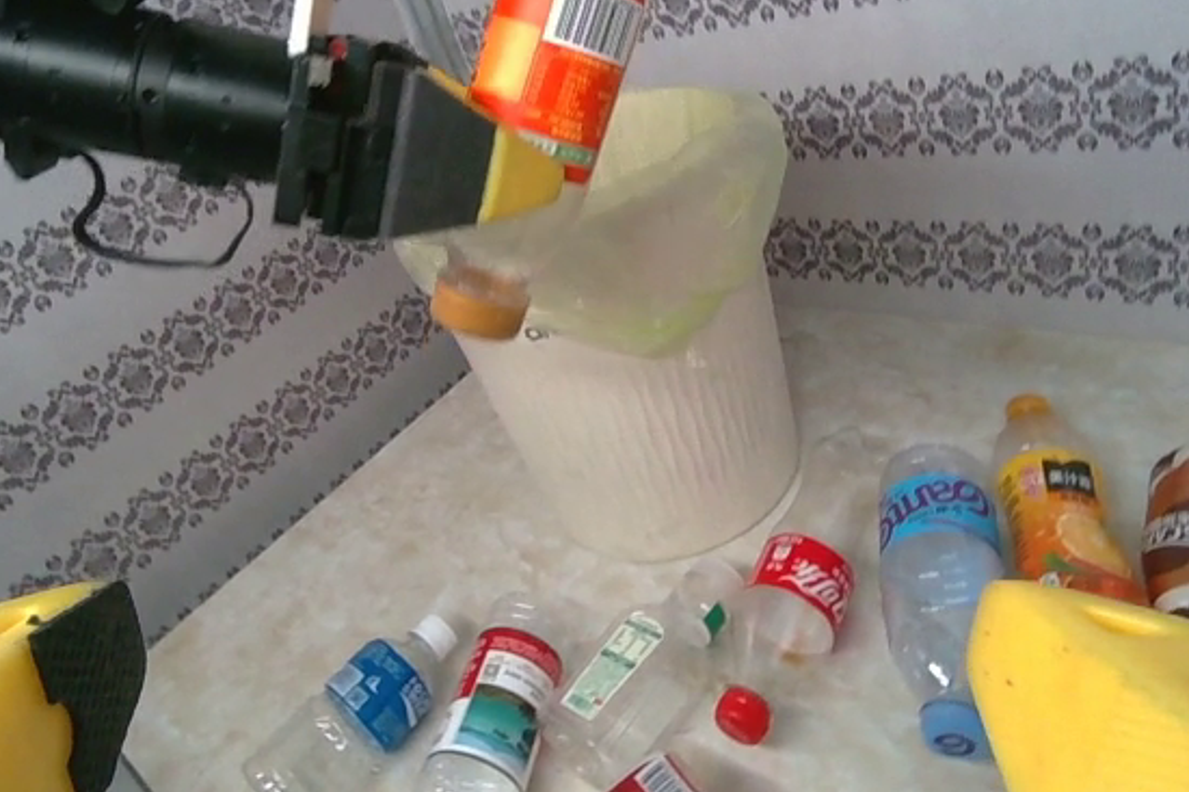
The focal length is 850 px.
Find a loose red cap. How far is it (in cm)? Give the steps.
Location: (738, 713)
Edges: (718, 698), (768, 732)
Span in pixels = √((768 - 718)² + (732 - 698)²) = 60 px
True span ≈ 3.2 cm
Depth = focal length × true span / span in pixels = 850 × 3.2 / 60 = 45.3 cm
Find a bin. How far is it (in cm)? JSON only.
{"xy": [658, 405], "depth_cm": 57.4}
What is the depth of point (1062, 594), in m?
0.085
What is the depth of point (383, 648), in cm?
59.5
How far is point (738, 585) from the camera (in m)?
0.572
